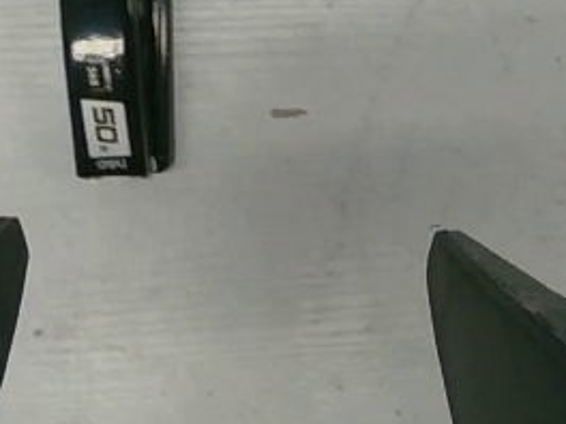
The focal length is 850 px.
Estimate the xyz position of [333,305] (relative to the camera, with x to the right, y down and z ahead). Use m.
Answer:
(0.018, 0.033, 0.311)

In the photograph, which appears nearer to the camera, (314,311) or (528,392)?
(528,392)

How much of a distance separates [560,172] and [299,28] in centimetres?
10.5

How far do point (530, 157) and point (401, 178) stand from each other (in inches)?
1.80

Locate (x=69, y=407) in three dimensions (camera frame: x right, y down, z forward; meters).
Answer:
(-0.080, 0.073, 0.320)

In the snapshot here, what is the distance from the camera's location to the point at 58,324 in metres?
0.31

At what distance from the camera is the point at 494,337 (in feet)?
0.36

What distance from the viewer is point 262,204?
1.000 feet

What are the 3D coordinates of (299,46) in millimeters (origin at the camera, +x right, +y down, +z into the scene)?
(6, -59, 294)

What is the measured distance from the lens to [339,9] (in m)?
0.29

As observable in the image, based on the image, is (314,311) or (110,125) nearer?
(110,125)

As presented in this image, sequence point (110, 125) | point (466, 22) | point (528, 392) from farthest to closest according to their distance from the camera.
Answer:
point (466, 22), point (110, 125), point (528, 392)

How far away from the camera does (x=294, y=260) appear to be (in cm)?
30.8

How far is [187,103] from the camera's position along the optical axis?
299 millimetres

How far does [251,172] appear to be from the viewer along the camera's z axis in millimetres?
303

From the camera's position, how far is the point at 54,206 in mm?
306

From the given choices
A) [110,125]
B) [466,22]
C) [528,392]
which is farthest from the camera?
[466,22]

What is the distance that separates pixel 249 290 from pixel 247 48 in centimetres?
8.8

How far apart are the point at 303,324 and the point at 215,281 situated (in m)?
0.04

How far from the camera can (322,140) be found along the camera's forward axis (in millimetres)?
300

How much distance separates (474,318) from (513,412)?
0.72 inches

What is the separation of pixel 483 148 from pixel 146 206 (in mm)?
122
